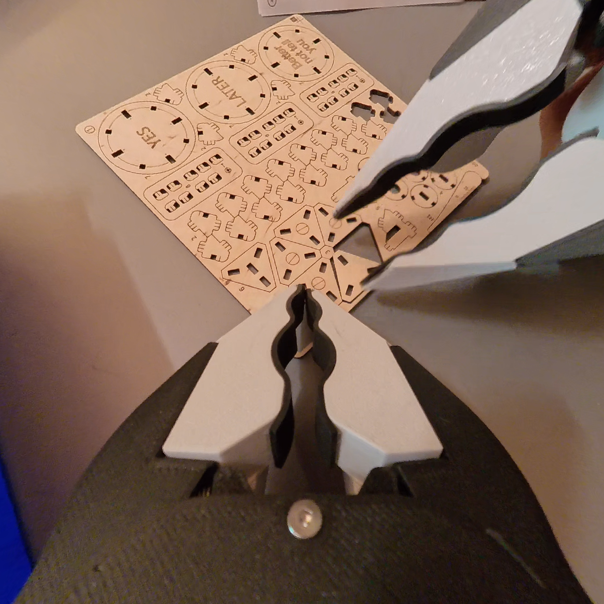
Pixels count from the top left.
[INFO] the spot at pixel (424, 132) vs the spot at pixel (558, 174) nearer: spot at pixel (558, 174)
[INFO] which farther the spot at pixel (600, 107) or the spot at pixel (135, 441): spot at pixel (600, 107)
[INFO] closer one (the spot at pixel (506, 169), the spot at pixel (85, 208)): spot at pixel (85, 208)
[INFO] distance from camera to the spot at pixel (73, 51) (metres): 0.203
